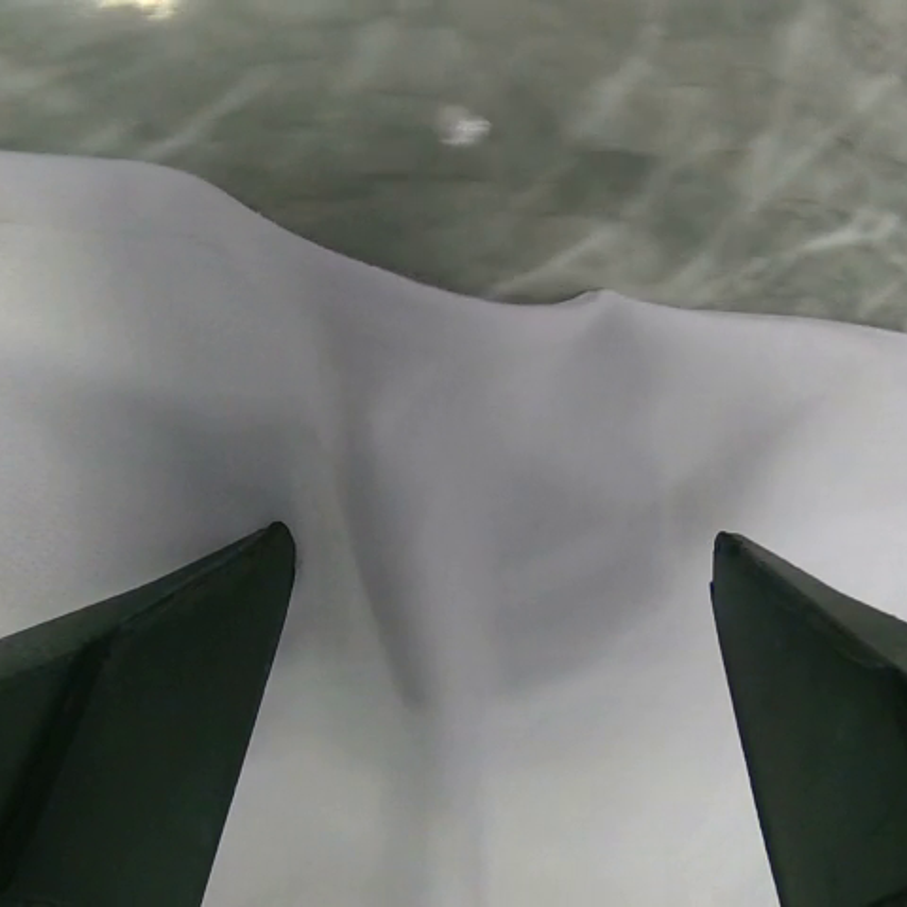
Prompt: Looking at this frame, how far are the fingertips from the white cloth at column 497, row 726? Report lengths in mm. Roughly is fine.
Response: Approximately 64 mm

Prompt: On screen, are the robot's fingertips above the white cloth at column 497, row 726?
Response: Yes

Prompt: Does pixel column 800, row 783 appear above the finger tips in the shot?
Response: No

